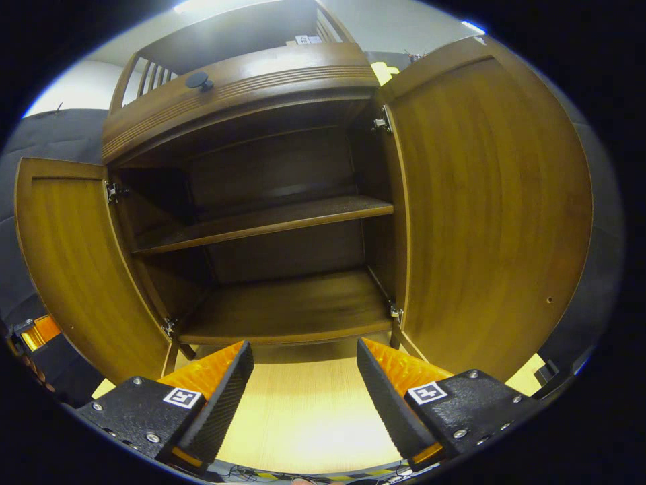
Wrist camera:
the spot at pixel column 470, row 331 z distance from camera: 0.179 m
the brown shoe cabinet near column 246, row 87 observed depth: 0.243 m
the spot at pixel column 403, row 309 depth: 0.353 m
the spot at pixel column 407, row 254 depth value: 0.321 m
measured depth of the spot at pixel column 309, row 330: 0.431 m
